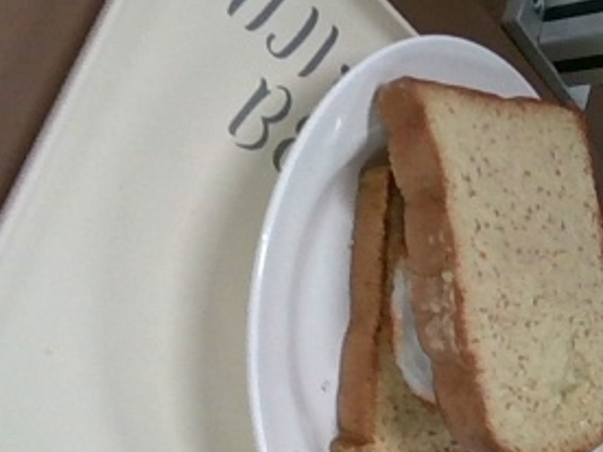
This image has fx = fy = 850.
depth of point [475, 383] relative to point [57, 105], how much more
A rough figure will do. About 46 mm.
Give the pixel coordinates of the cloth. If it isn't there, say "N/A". N/A
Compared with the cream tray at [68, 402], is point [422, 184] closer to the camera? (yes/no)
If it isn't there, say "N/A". No.
